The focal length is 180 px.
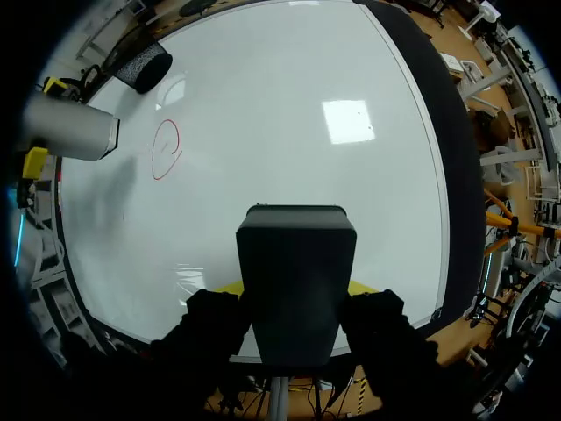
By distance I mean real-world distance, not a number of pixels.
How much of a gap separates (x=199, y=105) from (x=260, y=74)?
3.28 inches

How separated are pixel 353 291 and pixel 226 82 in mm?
245

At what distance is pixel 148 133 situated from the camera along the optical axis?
0.596ft

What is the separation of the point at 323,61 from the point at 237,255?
0.252 meters

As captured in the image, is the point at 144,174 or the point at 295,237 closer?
the point at 295,237

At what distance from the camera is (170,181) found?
0.185 m

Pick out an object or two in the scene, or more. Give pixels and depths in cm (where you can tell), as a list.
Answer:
- black round holder (142, 66)
- eraser (297, 246): 7.4 cm
- probe (69, 127)

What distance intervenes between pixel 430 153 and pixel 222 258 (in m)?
0.280

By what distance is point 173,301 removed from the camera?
19.6cm

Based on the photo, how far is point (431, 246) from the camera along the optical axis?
0.182m

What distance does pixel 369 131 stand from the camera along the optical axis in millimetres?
176

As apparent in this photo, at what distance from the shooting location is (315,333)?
8.9 centimetres

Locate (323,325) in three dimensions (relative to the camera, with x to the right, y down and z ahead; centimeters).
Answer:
(1.8, 6.4, 8.7)

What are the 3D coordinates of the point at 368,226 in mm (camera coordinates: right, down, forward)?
(81, 17, 183)

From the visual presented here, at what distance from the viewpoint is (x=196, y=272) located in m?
0.191

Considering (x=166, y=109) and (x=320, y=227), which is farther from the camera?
(x=166, y=109)

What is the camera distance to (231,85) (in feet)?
0.577
